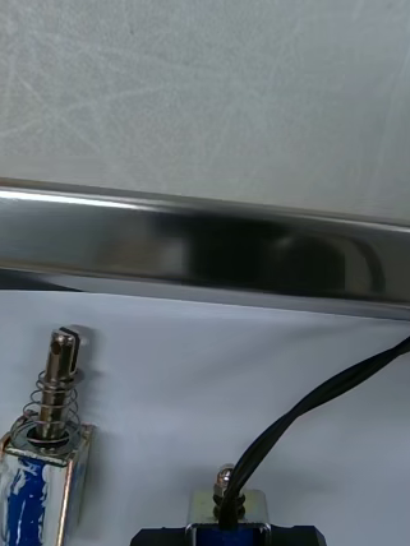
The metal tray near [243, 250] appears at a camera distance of 7.1 cm.
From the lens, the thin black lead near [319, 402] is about 10.6 cm away.
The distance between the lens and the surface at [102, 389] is 10.6 cm.
